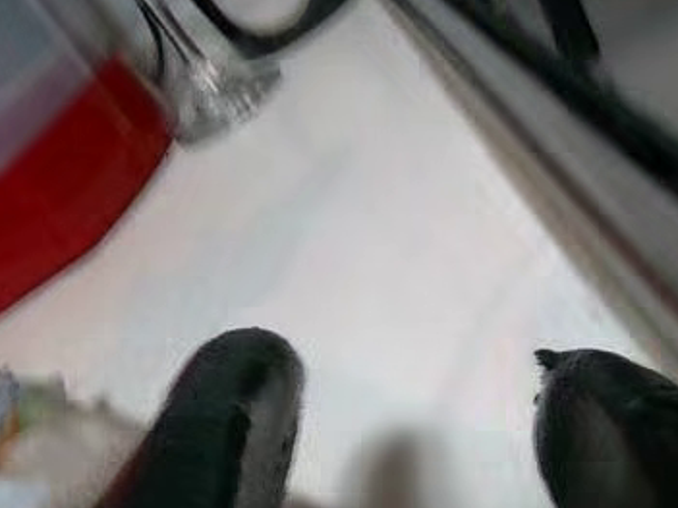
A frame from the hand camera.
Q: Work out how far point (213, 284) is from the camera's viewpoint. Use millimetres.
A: ~266mm
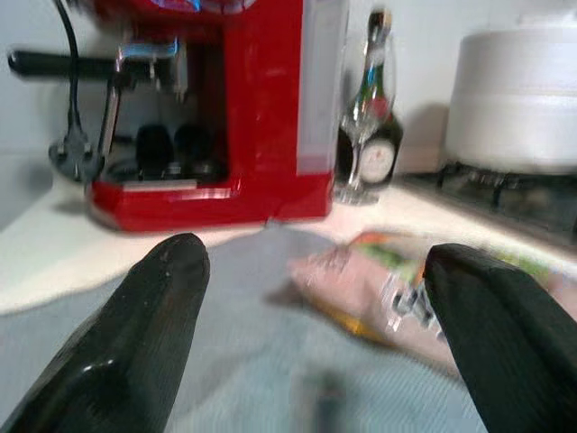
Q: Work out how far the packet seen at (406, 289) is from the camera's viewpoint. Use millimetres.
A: ~209mm
